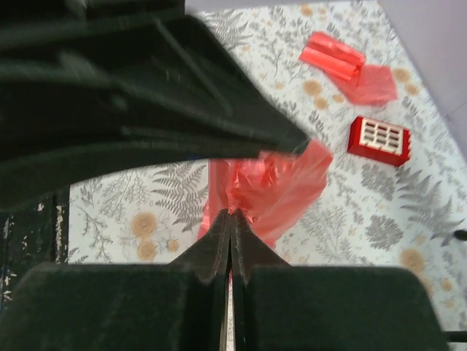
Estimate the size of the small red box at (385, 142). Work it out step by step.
Actual size ≈ 10.4 cm
Endpoints: (350, 133), (410, 149)
Apparent size = √((410 − 350)² + (149 − 133)²) = 62 px
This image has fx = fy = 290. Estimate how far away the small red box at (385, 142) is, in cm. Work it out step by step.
Distance from the camera = focal length × actual size / apparent size = 290 × 10.4 / 62 = 48.6 cm
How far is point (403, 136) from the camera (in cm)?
50.2
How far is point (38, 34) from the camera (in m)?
0.080
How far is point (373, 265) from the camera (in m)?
0.445
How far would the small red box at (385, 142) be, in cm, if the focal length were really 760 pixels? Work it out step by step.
Distance from the camera = focal length × actual size / apparent size = 760 × 10.4 / 62 = 127.5 cm
